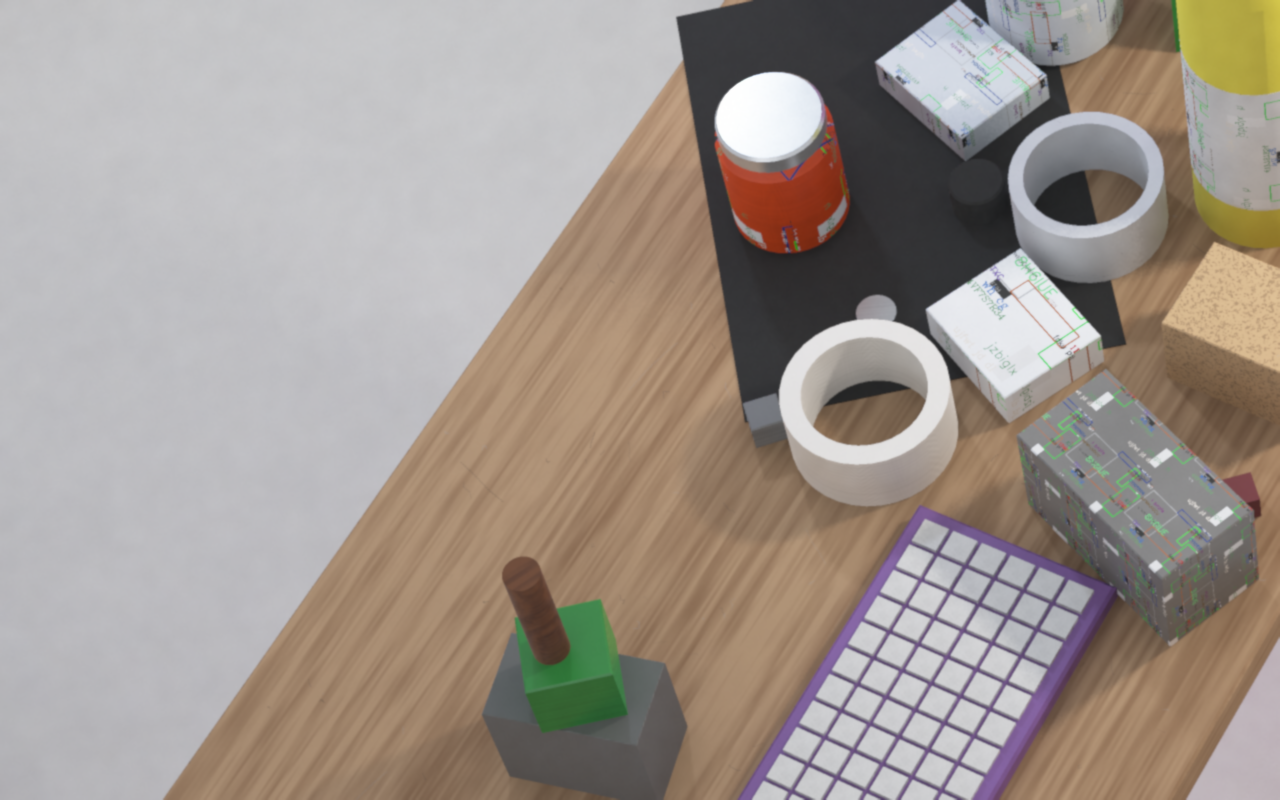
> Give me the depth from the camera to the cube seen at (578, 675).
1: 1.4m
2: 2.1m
2
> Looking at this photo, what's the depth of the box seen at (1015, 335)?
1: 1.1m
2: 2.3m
2
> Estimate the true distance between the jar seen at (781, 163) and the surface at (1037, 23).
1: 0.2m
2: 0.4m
1
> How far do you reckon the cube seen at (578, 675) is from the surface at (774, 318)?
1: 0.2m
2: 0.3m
2
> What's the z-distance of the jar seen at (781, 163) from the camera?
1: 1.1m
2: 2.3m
2
